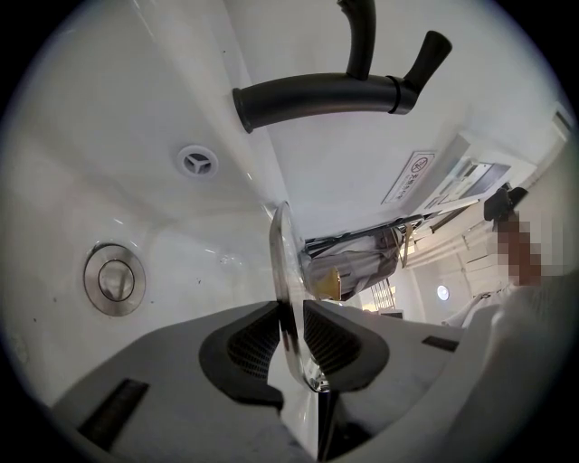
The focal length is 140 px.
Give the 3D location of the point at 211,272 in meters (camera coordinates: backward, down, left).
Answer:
(-0.195, 0.064, 0.124)

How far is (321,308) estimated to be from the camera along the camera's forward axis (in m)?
0.086

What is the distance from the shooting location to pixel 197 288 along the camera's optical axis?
162mm

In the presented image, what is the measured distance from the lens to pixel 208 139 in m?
0.073

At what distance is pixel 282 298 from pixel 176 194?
5.07 inches

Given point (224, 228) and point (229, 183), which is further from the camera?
point (224, 228)

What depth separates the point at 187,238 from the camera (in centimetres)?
15.7

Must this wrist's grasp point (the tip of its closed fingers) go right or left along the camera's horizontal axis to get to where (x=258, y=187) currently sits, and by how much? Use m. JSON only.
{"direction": "left", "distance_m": 0.041}

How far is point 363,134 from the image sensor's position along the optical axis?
0.732 feet

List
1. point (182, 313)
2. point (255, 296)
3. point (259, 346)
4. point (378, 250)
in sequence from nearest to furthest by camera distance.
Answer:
point (259, 346) < point (182, 313) < point (255, 296) < point (378, 250)

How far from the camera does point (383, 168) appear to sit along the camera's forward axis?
31.8 centimetres

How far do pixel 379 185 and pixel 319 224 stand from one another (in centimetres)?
26.1

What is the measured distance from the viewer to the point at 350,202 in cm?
44.3

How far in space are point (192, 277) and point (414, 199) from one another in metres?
0.785

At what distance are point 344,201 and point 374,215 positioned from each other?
0.820ft

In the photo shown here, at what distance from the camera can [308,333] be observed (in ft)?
0.304

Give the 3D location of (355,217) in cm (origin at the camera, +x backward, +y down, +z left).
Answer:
(-54.6, -6.4, -27.9)

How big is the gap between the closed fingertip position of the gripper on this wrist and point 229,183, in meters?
0.116

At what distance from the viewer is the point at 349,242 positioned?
31.57 inches

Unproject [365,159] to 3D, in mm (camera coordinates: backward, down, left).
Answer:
(-286, -179, -187)

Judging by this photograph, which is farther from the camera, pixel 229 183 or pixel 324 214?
pixel 324 214

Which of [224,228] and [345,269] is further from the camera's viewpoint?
[345,269]

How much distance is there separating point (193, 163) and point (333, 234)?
658 mm

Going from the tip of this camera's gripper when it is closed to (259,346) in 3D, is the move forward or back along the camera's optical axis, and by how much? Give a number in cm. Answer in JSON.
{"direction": "back", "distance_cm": 3.9}

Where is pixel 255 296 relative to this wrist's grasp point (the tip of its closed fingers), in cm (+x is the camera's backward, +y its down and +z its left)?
(-19.4, 9.9, 8.9)

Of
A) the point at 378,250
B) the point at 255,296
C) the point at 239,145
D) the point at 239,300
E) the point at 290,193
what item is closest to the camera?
the point at 239,145

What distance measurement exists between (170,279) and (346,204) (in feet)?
1.616
